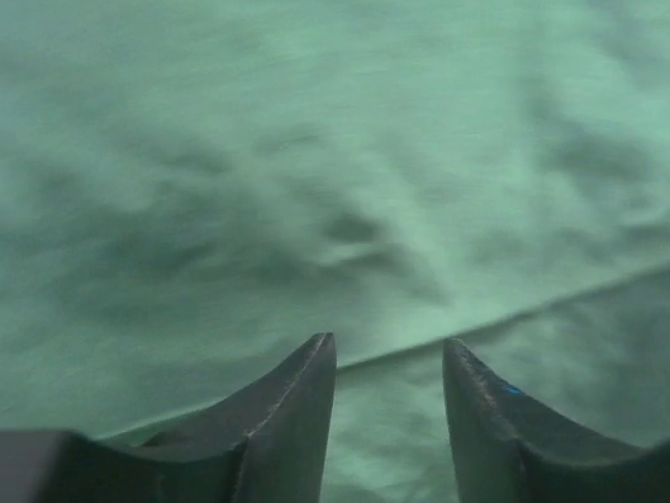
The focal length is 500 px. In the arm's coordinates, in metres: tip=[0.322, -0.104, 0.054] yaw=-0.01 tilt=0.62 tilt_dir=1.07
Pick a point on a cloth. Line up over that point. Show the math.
Cloth: pixel (245, 167)
Where the gripper would land: (356, 308)
Error right in the image ≈ -0.035 m
Error up in the image ≈ 0.051 m
Image right, in the arm's axes = (cos(yaw), sin(yaw)) = (cos(-0.01), sin(-0.01)) = (1.000, -0.010)
Image up, in the arm's axes = (-sin(yaw), cos(yaw)) = (0.010, 1.000)
Move = error right · image right + error up · image up = -0.035 · (1.000, -0.010) + 0.051 · (0.010, 1.000) = (-0.034, 0.051) m
Goal = tip + move = (0.322, -0.104) + (-0.034, 0.051) = (0.288, -0.053) m
Distance to move = √((-0.034)² + 0.051²) = 0.061 m
Lined up already (within 0.02 m)? 0.061 ≥ 0.02, so no
